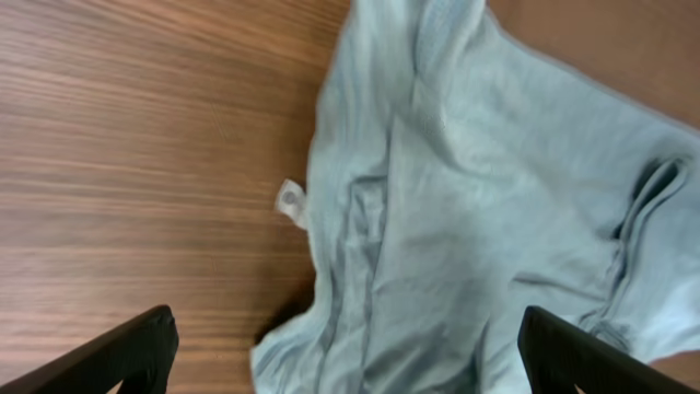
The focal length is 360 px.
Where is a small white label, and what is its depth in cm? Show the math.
Pixel: (290, 204)
Endpoints: (276, 204), (305, 204)
Span in pixels = 305 - 276 = 29 px
True span ≈ 1.4 cm
Distance from the camera = focal length · true span / span in pixels = 360 · 1.4 / 29 = 17.4 cm
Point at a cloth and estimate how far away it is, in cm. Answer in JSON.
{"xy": [504, 190], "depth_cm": 22.1}
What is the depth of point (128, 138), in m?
0.140
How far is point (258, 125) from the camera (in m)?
0.156
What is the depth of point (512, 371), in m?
0.262
